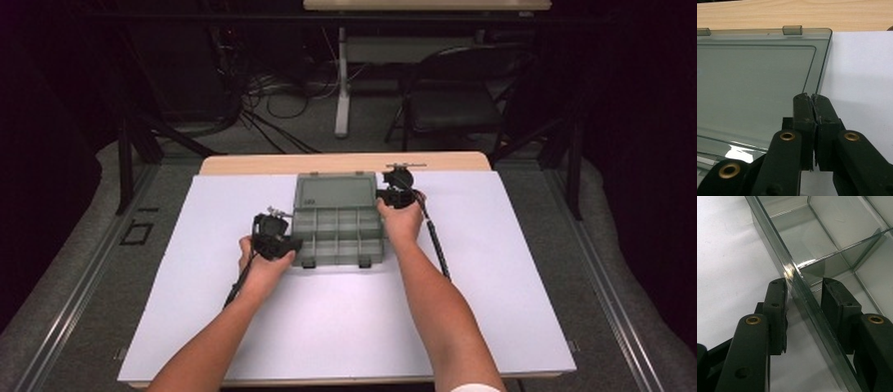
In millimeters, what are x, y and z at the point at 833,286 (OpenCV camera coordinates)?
(18, -4, 87)

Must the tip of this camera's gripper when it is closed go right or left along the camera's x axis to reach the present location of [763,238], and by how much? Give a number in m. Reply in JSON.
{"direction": "left", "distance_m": 0.030}

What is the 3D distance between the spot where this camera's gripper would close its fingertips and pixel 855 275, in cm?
3.8

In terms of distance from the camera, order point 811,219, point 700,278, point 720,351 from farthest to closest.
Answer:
1. point 811,219
2. point 700,278
3. point 720,351

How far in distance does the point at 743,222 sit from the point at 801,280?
8.8cm

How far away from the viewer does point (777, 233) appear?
0.256ft

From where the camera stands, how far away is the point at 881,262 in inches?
3.86

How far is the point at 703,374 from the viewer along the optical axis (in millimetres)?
55

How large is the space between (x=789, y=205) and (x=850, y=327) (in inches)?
4.18

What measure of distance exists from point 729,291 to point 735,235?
42mm

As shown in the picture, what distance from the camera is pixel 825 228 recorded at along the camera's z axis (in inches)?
5.24

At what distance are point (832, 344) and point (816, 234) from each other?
0.09 metres

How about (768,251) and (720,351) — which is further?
(768,251)

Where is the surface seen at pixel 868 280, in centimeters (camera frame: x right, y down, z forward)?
(4.8, -0.9, 11.5)

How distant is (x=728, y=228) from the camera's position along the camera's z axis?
0.414ft

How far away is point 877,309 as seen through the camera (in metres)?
0.12

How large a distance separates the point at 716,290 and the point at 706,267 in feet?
0.06

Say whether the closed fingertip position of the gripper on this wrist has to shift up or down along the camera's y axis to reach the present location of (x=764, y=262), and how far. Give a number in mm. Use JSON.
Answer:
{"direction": "up", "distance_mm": 23}

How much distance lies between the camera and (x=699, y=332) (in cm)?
10.2

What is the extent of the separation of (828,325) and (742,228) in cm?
10.1

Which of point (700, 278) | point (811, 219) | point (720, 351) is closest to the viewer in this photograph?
point (720, 351)

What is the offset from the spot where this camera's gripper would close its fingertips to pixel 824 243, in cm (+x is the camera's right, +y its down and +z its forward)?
(1.3, -3.8, 1.7)

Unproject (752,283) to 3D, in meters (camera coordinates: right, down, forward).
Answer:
(-0.027, -0.007, 0.115)

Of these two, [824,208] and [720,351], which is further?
[824,208]

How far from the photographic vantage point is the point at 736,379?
44 mm

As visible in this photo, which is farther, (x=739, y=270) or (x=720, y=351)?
(x=739, y=270)

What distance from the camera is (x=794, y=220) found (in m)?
0.13
